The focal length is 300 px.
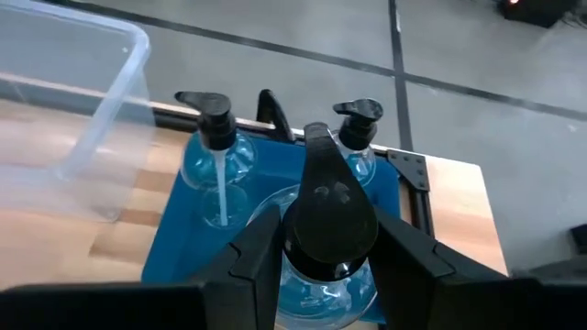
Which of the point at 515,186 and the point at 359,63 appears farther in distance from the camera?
the point at 359,63

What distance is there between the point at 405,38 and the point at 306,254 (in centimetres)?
241.3

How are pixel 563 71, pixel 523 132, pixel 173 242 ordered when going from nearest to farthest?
pixel 173 242
pixel 523 132
pixel 563 71

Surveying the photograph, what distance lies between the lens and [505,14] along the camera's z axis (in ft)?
8.717

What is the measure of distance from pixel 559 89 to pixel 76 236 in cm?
298.5

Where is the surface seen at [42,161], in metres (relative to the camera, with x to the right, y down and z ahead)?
(-0.316, -0.004, 0.361)

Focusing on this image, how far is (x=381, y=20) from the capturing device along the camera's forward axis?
2.215m

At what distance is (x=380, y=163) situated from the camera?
375 mm

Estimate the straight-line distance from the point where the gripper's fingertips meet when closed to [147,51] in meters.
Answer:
0.277

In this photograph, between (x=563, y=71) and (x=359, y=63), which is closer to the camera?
(x=359, y=63)

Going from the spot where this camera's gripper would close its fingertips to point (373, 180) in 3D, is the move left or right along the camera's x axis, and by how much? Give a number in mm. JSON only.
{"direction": "right", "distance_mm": 87}

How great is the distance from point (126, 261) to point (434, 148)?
5.435 feet

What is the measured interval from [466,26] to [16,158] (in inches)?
115.25

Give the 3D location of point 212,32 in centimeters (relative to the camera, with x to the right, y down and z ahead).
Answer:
(-52.9, -80.4, 179.4)

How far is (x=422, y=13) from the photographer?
238.9 cm

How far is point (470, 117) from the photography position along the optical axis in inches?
73.08

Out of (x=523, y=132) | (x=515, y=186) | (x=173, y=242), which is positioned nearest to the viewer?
(x=173, y=242)

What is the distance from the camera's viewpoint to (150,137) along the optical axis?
1.298 feet

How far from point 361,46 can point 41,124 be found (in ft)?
6.389

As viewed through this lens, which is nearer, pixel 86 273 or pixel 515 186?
pixel 86 273

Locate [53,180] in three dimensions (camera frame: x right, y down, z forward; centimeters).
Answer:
(-18.0, 1.1, 21.5)

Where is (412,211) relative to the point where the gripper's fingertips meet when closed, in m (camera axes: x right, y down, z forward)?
(0.146, 0.046, 0.301)

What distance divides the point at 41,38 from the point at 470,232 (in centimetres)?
57.8

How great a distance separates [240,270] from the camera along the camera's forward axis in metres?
0.061

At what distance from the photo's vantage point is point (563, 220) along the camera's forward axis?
5.182ft

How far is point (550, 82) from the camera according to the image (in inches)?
88.17

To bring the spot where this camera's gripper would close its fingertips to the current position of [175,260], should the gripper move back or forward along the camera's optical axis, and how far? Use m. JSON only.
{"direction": "forward", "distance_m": 0.212}
